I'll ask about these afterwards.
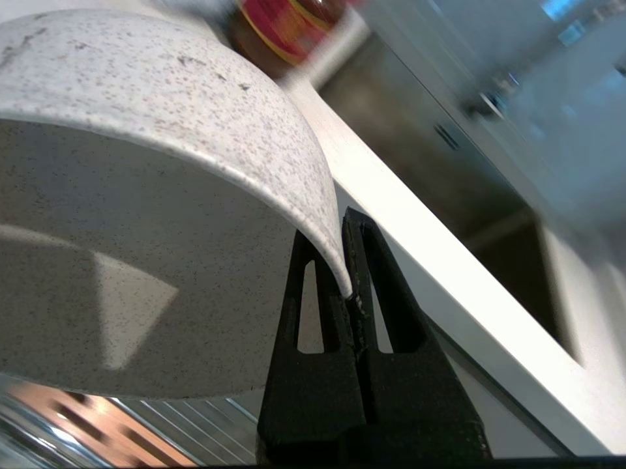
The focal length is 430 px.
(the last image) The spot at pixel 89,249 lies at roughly 17.0 cm from the camera.
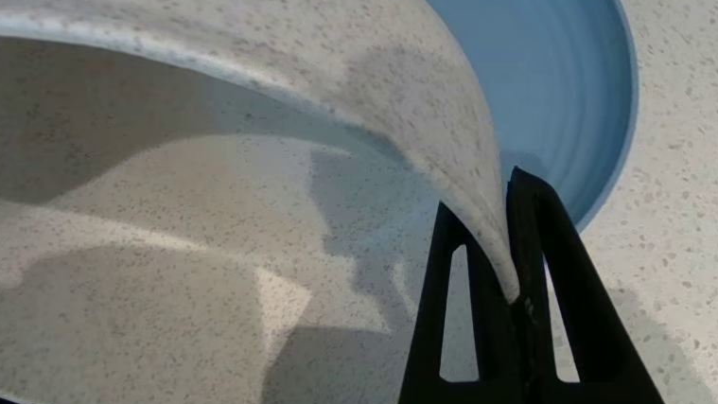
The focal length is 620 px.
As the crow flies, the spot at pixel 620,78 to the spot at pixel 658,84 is 3.7 cm.
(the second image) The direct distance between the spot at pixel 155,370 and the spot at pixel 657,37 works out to 24.2 cm.
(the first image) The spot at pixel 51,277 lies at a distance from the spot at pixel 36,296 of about 0.9 cm.
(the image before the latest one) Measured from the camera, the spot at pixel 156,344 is 17.3 cm away.
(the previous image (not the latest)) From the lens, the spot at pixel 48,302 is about 15.7 cm away.
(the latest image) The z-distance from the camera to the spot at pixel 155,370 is 17.0 cm.
